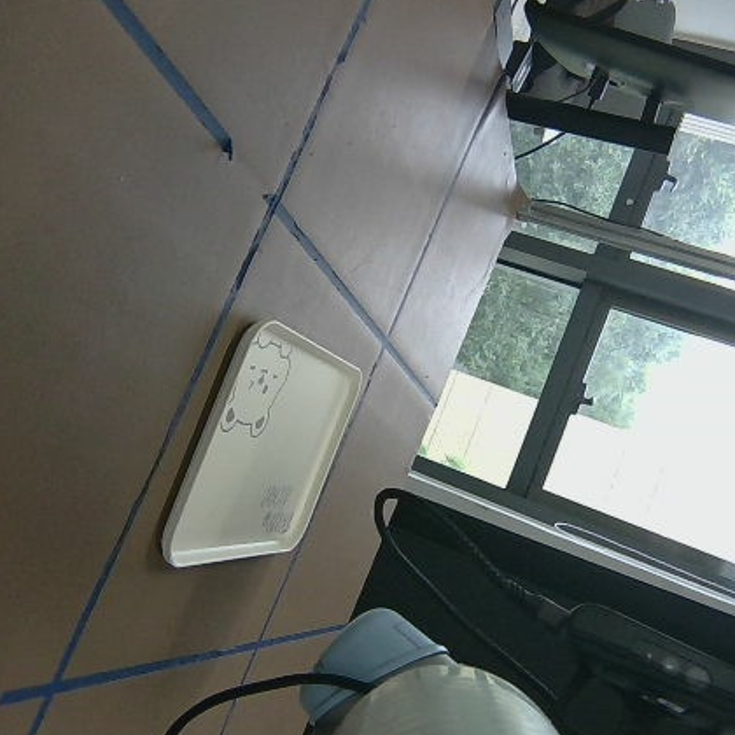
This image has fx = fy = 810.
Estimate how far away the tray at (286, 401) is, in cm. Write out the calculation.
Actual size: about 22.5 cm
Opposite edges: (222, 560), (310, 341)
Size in pixels = sqrt((310 - 222)^2 + (560 - 341)^2) = 236 px
Depth = focal length * actual size / size in pixels = 810 * 22.5 / 236 = 77.2 cm
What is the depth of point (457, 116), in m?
0.98
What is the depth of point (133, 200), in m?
0.48
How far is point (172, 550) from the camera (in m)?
0.67
